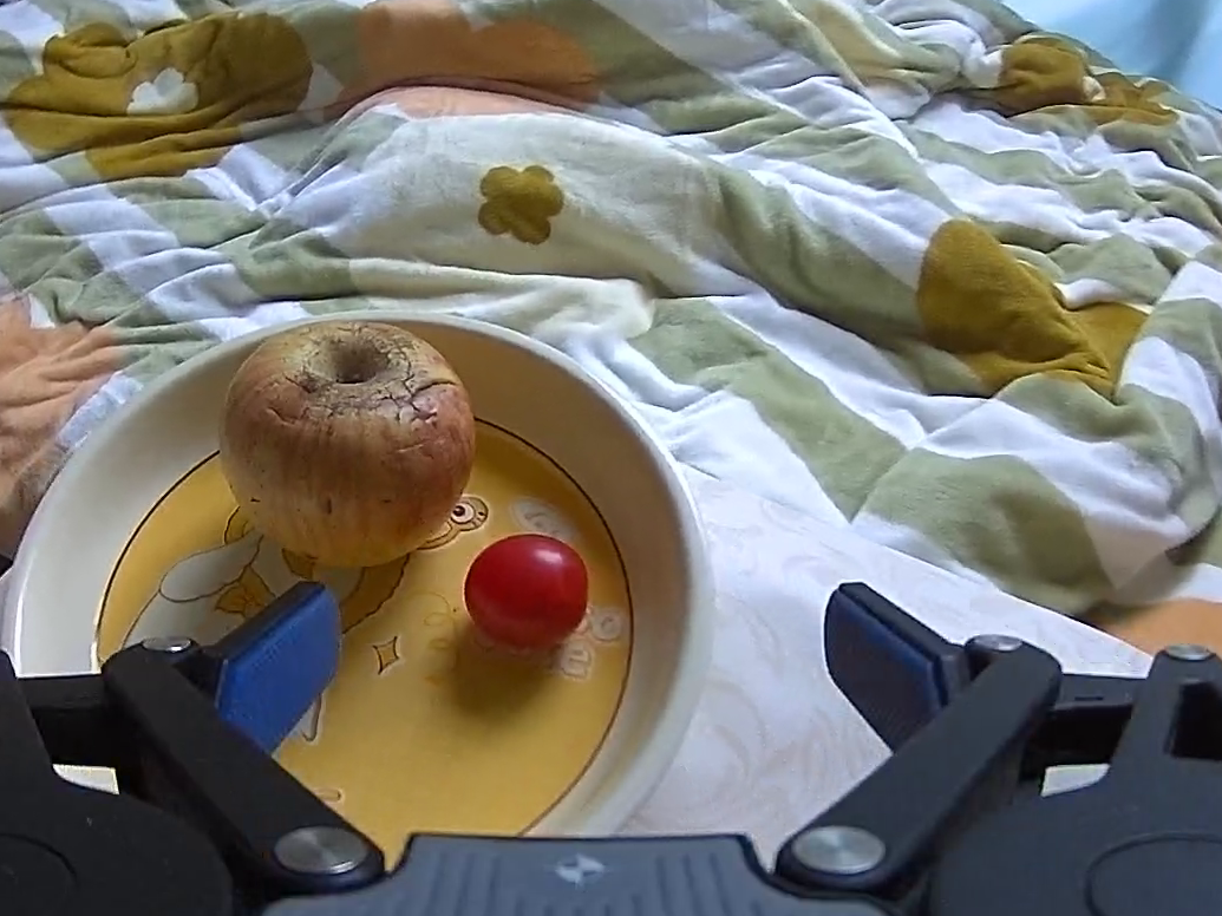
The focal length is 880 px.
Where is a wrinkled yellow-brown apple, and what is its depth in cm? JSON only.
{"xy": [347, 442], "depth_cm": 20.8}
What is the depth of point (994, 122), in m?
0.805
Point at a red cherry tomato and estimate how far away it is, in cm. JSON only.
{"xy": [527, 589], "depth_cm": 22.1}
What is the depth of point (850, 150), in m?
0.668
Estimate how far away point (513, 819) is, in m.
0.196
